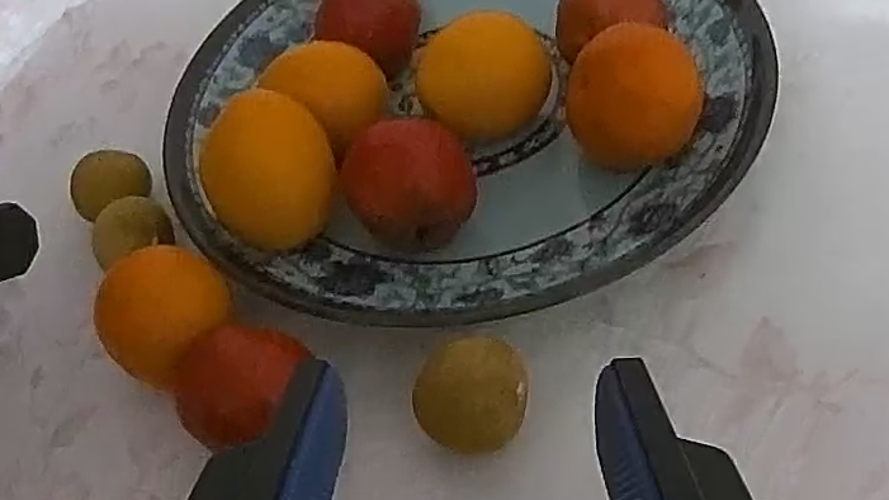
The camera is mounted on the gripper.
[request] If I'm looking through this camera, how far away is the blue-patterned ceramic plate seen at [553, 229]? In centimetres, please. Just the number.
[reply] 19.0
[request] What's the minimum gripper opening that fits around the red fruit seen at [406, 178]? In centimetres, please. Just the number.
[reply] 3.2
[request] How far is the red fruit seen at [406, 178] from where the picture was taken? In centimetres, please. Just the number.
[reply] 17.3
